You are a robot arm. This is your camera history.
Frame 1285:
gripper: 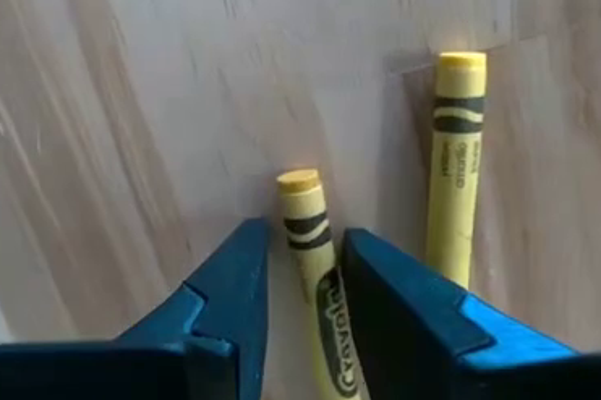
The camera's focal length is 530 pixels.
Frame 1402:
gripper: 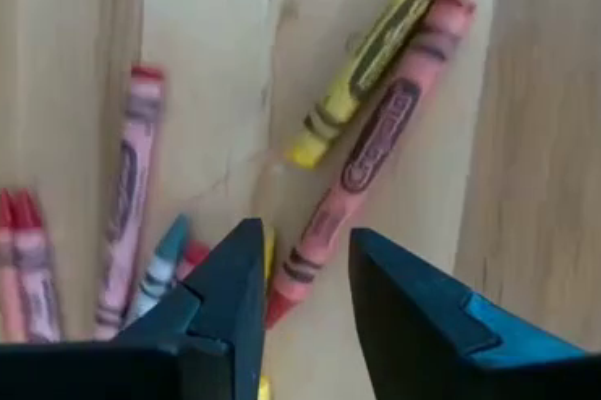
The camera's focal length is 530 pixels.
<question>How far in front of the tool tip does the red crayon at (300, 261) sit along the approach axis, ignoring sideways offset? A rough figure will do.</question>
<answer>2 cm</answer>
